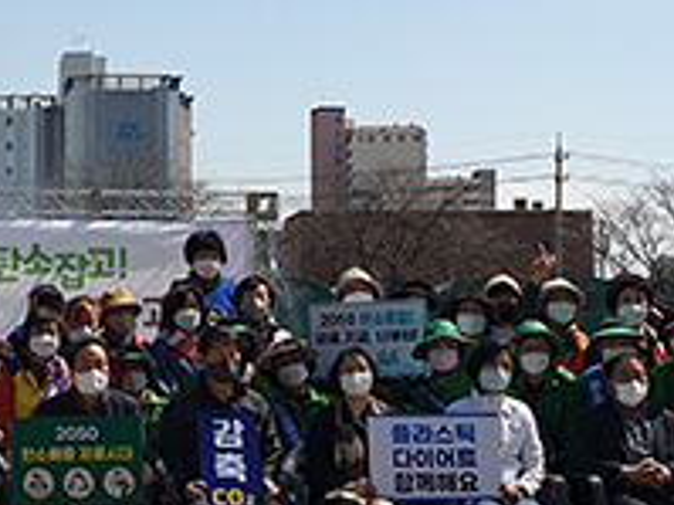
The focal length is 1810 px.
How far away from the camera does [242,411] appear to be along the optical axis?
10.2m

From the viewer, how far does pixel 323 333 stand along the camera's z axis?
38.3ft

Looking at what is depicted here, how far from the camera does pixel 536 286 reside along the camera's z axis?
1333 cm

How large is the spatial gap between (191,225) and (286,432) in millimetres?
10440

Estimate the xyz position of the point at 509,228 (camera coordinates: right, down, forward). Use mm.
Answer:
(7032, -986, 79286)

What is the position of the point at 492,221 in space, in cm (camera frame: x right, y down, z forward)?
(632, -127, 7902)

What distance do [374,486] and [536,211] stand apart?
70374mm

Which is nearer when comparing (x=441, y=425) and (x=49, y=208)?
(x=441, y=425)

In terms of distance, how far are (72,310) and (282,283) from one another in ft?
39.8

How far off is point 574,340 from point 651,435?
137 centimetres

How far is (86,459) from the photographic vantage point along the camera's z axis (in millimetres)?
9879

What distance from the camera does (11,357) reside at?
1089 centimetres

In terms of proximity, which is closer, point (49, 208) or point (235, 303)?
point (235, 303)

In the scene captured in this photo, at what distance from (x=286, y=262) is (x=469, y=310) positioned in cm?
5898

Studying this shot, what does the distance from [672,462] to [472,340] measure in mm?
1424

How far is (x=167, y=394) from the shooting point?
1103cm

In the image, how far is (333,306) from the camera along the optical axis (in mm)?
11564

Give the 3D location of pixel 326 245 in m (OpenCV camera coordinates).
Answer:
(-0.46, -0.25, 69.73)

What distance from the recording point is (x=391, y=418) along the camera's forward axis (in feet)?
33.9

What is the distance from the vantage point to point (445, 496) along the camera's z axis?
34.0 ft

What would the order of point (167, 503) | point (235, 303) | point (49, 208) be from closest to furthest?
point (167, 503) → point (235, 303) → point (49, 208)

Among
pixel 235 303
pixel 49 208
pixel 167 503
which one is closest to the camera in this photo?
pixel 167 503
